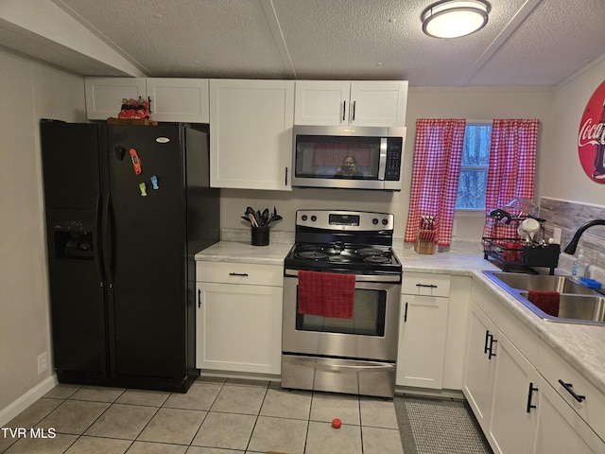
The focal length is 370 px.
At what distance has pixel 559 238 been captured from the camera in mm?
2445

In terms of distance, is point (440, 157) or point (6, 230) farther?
point (440, 157)

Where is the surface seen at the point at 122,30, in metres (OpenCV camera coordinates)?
(-1.02, -1.11, 2.12)

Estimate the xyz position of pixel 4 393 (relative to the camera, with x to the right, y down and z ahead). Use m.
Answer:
(-1.70, 0.95, 2.13)

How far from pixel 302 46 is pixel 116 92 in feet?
4.57

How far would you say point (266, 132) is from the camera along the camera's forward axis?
2.64m

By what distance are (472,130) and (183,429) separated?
9.13 ft

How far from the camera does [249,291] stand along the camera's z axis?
253cm

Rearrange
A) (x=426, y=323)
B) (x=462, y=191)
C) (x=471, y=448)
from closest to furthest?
1. (x=471, y=448)
2. (x=426, y=323)
3. (x=462, y=191)

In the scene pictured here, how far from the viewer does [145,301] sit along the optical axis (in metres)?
2.41

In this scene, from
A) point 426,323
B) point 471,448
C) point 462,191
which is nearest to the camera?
point 471,448

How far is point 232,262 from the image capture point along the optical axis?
8.23 ft

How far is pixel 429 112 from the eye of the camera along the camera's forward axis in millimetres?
2811

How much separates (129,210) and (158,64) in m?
1.04

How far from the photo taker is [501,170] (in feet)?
9.00

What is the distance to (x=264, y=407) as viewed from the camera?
2369 mm

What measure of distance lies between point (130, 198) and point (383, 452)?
207 centimetres

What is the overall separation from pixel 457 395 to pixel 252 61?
2604mm

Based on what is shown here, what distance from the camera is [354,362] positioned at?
8.03ft

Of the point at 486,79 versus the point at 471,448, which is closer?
the point at 471,448

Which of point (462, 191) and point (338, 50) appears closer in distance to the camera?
point (338, 50)

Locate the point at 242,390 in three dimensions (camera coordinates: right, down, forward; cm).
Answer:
(-41, 111, 255)

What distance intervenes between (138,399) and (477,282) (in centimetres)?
225
